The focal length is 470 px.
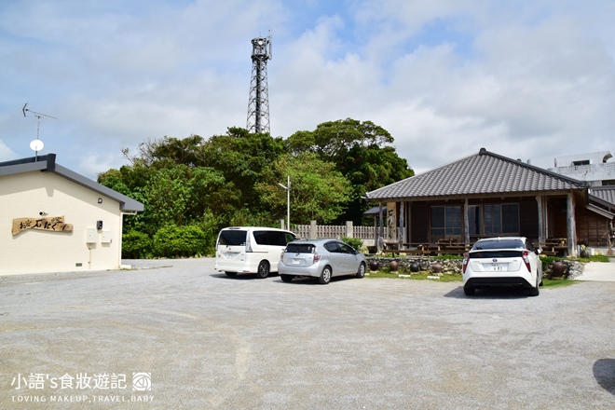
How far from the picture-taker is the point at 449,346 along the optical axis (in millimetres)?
6898

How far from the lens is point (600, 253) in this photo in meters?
27.2

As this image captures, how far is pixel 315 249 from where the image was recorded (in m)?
15.5

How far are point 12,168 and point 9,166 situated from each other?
13 centimetres

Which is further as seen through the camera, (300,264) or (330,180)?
(330,180)

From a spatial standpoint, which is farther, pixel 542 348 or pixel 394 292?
pixel 394 292

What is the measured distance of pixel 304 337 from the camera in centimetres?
748

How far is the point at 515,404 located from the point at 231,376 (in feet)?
10.0

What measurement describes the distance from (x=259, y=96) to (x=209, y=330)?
55713mm

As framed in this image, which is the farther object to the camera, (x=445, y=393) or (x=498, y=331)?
(x=498, y=331)

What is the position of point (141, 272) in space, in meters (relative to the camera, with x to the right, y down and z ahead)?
(-7.12, 2.89, 19.98)

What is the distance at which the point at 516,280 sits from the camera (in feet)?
37.9

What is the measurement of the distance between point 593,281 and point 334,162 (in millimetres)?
32997

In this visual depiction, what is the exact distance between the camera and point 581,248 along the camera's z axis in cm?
2417

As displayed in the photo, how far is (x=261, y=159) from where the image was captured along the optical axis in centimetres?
4103

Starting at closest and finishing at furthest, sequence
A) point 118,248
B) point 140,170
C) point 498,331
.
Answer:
1. point 498,331
2. point 118,248
3. point 140,170

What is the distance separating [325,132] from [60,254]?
1266 inches

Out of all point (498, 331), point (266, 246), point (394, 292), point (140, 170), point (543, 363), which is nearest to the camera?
point (543, 363)

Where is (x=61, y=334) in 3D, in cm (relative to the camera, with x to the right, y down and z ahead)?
(-399, 211, 756)

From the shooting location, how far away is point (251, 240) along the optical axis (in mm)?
17156

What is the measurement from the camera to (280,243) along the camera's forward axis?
18344 millimetres

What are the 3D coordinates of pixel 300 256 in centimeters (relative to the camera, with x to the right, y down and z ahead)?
(-23, 172, 1557)

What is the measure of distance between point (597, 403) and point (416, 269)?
47.5 ft
